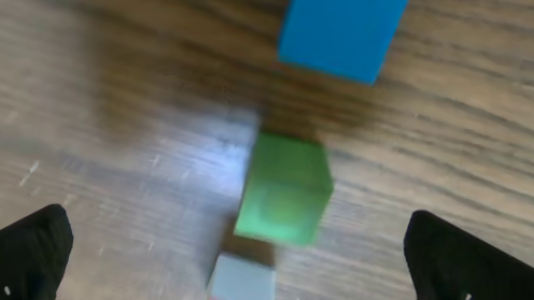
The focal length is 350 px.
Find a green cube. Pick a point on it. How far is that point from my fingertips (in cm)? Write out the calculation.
Where the fingertips would meet: at (236, 225), depth ≈ 9.9 cm
Green cube: at (285, 189), depth ≈ 10.6 cm
Ahead = object depth - fingertip depth = 10.6 - 9.9 = 0.7 cm
Right of the fingertips ≈ 1.5 cm
Down from the fingertips ≈ -0.9 cm
Total distance = √(ahead² + right² + down²) = √(0.7² + 1.5² + (-0.9)²) = 1.9 cm
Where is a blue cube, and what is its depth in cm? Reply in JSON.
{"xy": [345, 17], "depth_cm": 8.6}
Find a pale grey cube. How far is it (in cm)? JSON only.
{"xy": [242, 281], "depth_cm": 14.4}
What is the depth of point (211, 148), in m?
0.135
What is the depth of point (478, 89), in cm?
11.5
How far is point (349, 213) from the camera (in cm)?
13.9
